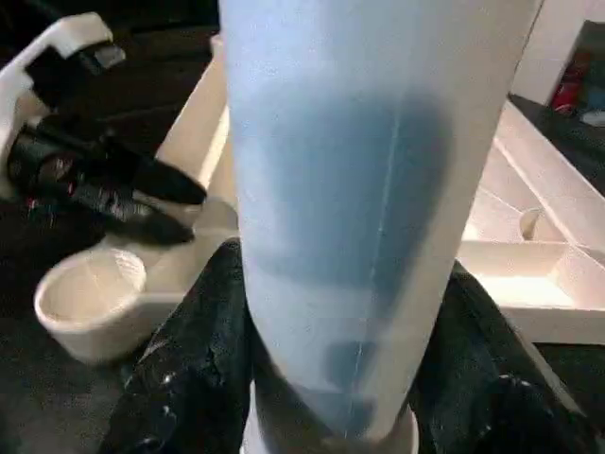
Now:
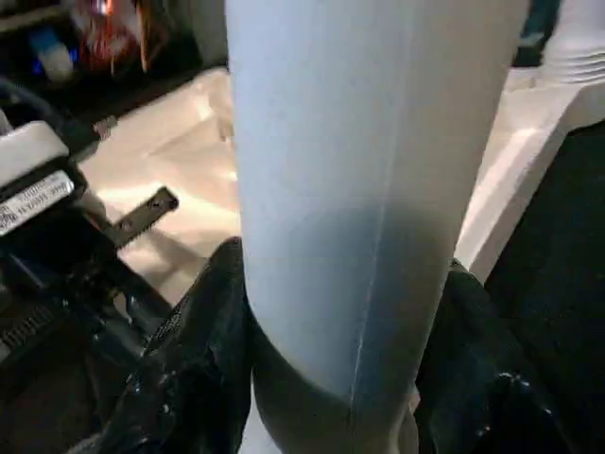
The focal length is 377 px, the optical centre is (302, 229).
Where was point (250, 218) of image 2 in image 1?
moved
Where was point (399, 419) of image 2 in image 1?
on the gripper
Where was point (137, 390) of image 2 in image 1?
on the gripper
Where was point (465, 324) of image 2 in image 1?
on the gripper
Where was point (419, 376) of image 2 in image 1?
on the gripper
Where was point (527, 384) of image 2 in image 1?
on the gripper
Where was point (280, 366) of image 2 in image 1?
on the gripper
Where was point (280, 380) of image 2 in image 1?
on the gripper
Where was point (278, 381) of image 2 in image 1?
on the gripper
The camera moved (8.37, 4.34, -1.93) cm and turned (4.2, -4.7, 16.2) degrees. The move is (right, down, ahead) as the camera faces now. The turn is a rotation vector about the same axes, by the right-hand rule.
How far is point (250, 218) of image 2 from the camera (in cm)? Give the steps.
Same point in image 1: it moved, so can't triangulate
Estimated depth ≈ 6.1 cm
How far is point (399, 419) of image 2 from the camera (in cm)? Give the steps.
Same point in image 1: it moves with the camera, so can't triangulate
Estimated depth ≈ 8.0 cm
